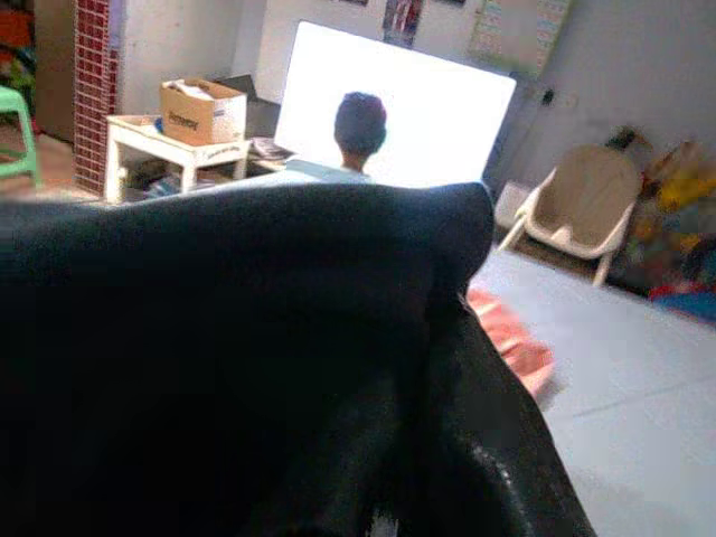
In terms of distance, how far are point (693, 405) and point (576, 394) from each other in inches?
4.90

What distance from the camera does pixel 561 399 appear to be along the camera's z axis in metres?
0.349

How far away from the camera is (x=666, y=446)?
32.9cm

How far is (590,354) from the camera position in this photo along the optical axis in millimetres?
431

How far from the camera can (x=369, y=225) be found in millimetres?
66

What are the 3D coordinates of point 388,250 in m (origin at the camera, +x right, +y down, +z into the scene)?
(0.005, -0.002, 0.068)

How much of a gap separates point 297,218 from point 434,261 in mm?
23

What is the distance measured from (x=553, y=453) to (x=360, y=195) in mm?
44

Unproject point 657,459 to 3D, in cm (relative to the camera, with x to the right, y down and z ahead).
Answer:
(20.7, 13.5, 31.3)

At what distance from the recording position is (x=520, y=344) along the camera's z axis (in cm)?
39.7

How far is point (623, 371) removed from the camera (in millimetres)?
417

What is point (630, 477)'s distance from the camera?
0.289 m

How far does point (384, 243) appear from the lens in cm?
6.8

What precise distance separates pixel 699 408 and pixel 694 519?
158 millimetres

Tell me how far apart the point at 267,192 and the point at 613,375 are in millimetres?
433

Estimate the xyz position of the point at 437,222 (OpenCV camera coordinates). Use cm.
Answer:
(1.2, -0.6, 7.0)

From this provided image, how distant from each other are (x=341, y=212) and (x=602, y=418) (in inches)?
13.95

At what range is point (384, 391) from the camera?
2.57 inches
